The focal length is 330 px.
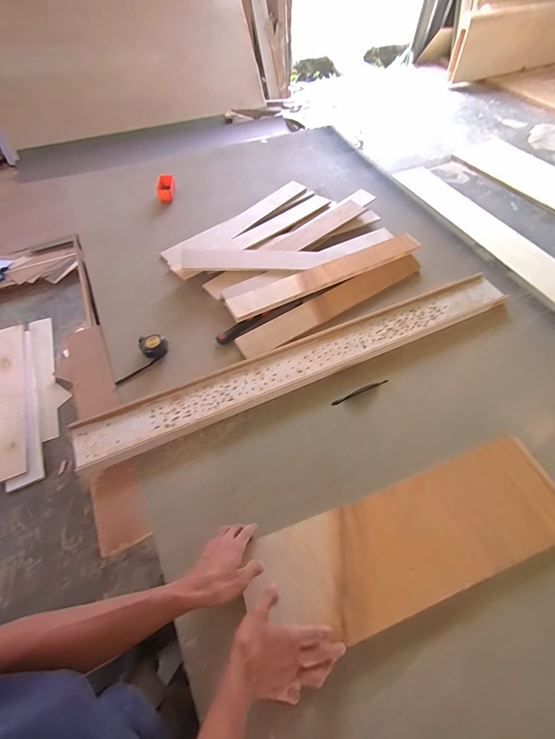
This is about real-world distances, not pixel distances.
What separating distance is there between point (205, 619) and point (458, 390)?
691 mm

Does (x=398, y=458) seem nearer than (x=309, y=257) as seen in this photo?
Yes

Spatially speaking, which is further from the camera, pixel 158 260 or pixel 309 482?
pixel 158 260

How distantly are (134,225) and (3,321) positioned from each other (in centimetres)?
130.3

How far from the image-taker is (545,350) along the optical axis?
0.842 metres

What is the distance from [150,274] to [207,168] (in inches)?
27.51

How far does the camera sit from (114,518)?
622 mm

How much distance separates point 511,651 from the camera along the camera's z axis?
0.522m

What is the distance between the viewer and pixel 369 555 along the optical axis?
0.581m

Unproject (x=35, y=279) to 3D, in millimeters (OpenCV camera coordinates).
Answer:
(-1498, -558, 2069)

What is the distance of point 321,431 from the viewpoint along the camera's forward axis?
0.725m

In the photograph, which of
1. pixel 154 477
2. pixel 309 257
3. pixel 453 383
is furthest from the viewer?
pixel 309 257

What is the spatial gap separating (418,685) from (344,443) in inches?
15.63

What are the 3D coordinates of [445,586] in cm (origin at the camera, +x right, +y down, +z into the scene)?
(28.7, 36.9, 55.6)

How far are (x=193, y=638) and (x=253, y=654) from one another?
159 mm

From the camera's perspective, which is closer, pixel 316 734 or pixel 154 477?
pixel 316 734

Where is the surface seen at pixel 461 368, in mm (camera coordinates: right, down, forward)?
(454, -2, 806)

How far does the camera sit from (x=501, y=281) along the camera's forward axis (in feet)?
3.299

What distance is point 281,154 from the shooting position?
4.704 feet

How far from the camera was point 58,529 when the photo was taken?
133.8 centimetres

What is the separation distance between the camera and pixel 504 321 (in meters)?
0.903

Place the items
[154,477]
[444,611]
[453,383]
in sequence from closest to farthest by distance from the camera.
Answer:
1. [444,611]
2. [154,477]
3. [453,383]

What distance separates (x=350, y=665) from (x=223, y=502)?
325 mm
